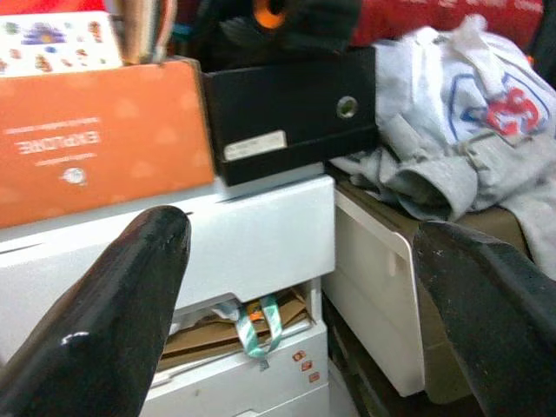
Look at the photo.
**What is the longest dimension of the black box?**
I'd put the black box at 19.0 cm.

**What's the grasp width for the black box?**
roughly 11.1 cm

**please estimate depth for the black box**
It's 37.1 cm away.

